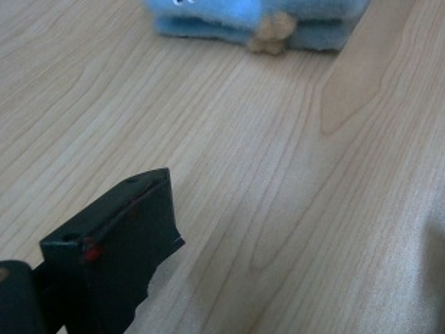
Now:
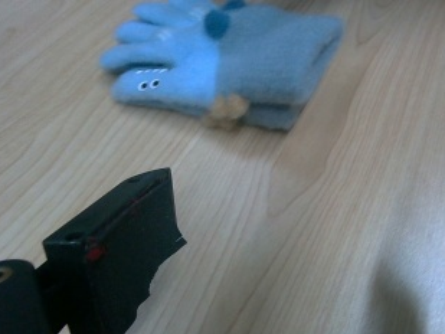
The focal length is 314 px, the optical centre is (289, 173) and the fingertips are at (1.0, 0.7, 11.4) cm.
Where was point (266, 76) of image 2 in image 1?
out of view
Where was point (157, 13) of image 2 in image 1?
out of view
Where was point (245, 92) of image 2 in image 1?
[292, 8]
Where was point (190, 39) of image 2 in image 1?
out of view
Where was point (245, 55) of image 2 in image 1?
out of view
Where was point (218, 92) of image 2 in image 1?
[263, 10]
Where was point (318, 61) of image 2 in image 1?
out of view
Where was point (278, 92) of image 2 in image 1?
[328, 5]
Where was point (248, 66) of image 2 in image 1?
out of view
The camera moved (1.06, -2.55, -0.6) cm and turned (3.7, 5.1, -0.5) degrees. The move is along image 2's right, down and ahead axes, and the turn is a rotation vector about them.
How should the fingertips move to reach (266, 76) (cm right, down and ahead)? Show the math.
In image 1: out of view, so can't triangulate
Depth by eye ~ 13.5 cm
Right of the camera = (x - centre x) * depth / focal length = (266 - 289) * 13.5 / 314 = -1.0 cm
Down from the camera = (y - centre y) * depth / focal length = (76 - 173) * 13.5 / 314 = -4.2 cm
Offset = (right, down, depth) - fingertips = (-1.0, -4.2, 13.5) - (1.0, 0.7, 11.4) = (-2.0, -4.9, 2.1) cm
Between the fingers? no
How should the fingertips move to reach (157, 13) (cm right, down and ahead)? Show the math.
In image 1: out of view, so can't triangulate
Depth by eye ~ 17.5 cm
Right of the camera = (x - centre x) * depth / focal length = (157 - 289) * 17.5 / 314 = -7.4 cm
Down from the camera = (y - centre y) * depth / focal length = (13 - 173) * 17.5 / 314 = -8.9 cm
Offset = (right, down, depth) - fingertips = (-7.4, -8.9, 17.5) - (1.0, 0.7, 11.4) = (-8.4, -9.6, 6.1) cm
Between the fingers? no
